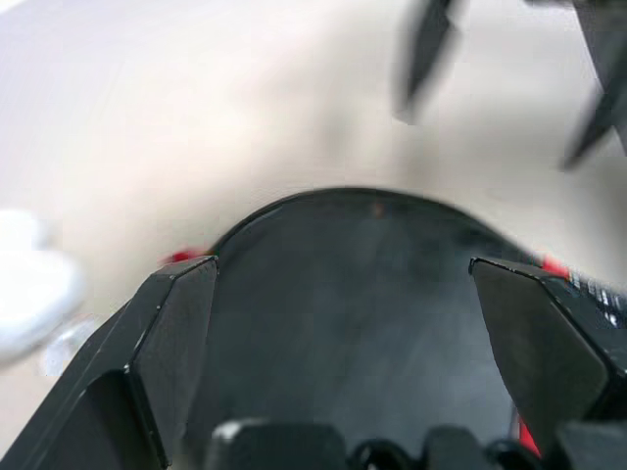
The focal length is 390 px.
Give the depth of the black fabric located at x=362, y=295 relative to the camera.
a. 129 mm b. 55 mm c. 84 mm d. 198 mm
d

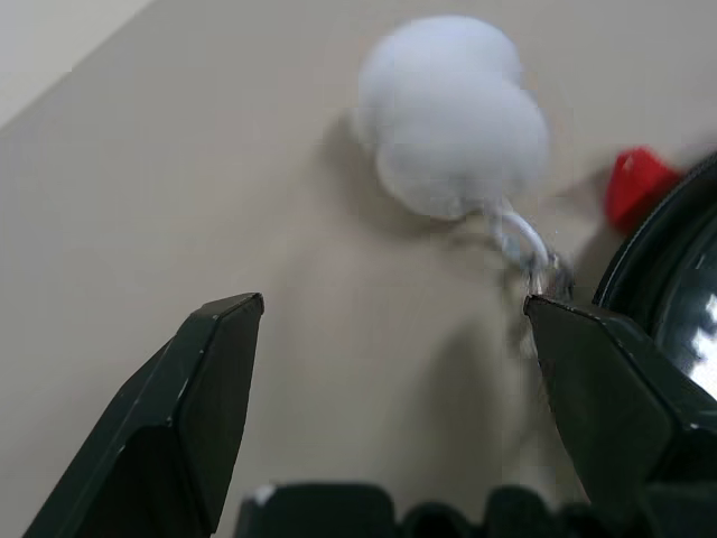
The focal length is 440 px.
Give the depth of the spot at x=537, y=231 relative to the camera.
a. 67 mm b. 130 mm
b

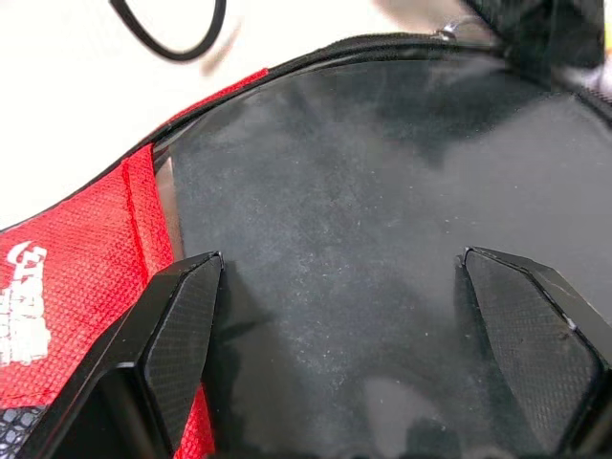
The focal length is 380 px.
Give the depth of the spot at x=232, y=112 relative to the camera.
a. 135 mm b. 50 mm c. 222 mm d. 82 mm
a

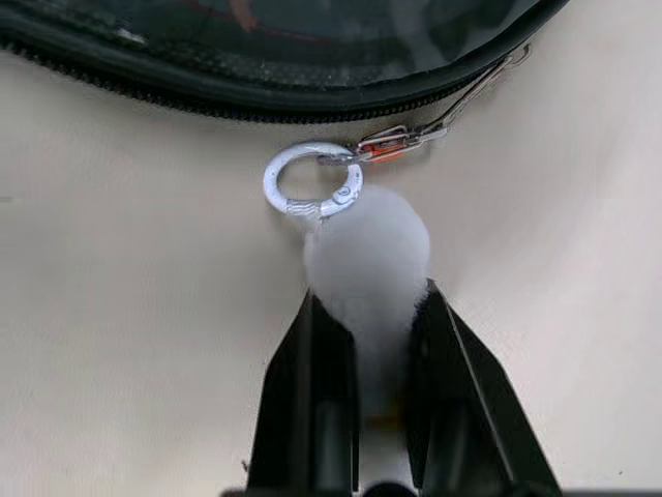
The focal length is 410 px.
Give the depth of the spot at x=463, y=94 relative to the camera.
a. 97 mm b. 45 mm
a

